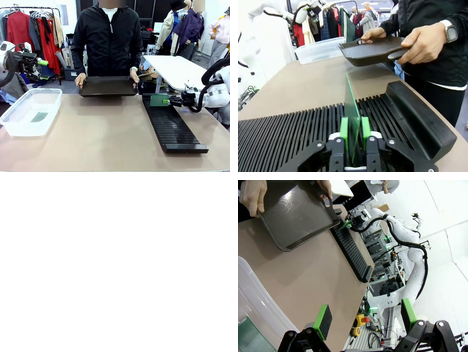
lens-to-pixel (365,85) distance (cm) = 36.7
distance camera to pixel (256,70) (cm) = 78.4
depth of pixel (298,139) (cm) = 18.9
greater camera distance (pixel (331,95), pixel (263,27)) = pixel (263,27)
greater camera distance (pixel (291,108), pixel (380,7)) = pixel (380,7)
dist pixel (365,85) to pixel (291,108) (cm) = 21.2
